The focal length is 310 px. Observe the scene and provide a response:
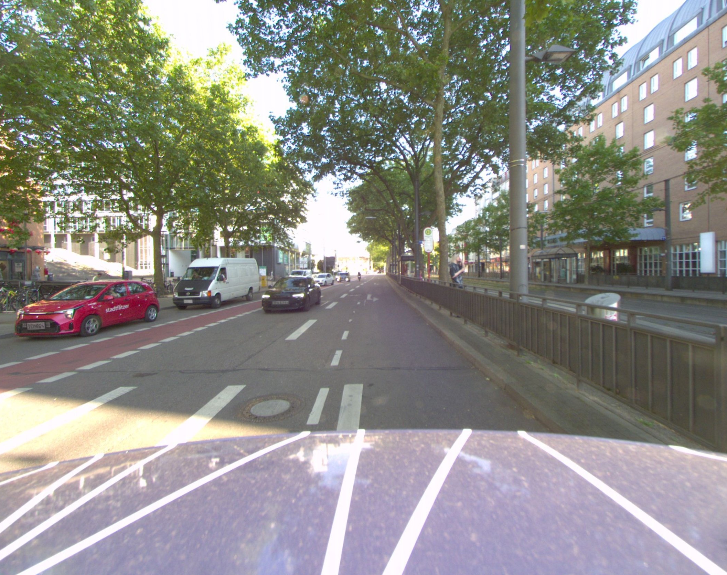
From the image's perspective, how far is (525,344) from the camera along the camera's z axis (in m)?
5.03

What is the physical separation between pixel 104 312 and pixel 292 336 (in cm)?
550

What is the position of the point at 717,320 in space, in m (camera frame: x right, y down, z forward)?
(11.33, 1.04, 10.17)

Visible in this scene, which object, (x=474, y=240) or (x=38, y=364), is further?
(x=474, y=240)

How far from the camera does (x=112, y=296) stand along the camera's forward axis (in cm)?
954

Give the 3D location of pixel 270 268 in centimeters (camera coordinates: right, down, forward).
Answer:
(-1762, -361, 5910)

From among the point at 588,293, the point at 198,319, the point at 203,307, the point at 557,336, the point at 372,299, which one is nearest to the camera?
the point at 557,336

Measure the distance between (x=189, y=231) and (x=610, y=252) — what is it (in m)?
49.3

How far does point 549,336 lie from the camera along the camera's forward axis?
401 cm

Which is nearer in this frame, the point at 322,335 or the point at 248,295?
the point at 322,335

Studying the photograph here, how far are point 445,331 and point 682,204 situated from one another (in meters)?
37.1

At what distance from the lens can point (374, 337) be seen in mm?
7835

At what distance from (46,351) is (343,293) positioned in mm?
16915

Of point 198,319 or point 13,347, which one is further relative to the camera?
point 198,319

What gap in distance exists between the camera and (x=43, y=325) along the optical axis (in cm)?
780

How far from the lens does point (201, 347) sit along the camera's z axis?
7.35 m

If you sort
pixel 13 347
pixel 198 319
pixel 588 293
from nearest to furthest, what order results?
1. pixel 13 347
2. pixel 198 319
3. pixel 588 293

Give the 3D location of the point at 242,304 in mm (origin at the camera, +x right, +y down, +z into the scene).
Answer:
(-6678, 939, 17186)

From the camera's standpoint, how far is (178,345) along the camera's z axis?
25.0ft

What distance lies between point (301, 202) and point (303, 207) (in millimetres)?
2858

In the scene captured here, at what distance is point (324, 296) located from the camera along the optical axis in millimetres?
20821

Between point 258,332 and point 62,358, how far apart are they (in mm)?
4153

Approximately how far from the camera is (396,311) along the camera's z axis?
41.0 feet
